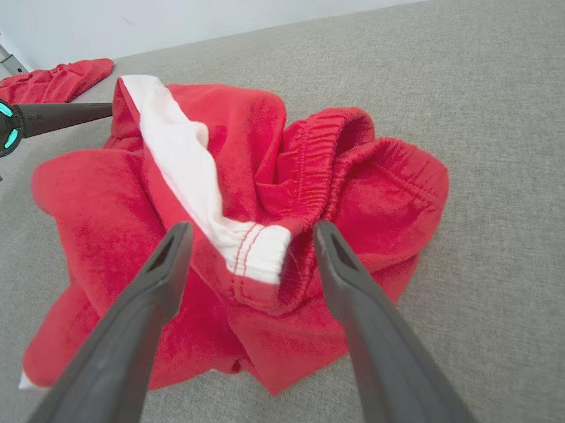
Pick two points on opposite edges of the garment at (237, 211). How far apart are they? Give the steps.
True size ≈ 12.5 cm
Edges: (230, 372), (244, 89)
Apparent size = sqrt((244 - 230)^2 + (372 - 89)^2) = 283 px
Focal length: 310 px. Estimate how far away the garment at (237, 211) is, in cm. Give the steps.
Depth = focal length * true size / apparent size = 310 * 12.5 / 283 = 13.7 cm
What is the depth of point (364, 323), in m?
0.07
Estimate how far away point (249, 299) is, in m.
0.10
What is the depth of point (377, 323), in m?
0.07
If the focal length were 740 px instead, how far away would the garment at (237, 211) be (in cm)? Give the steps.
Depth = focal length * true size / apparent size = 740 * 12.5 / 283 = 32.7 cm
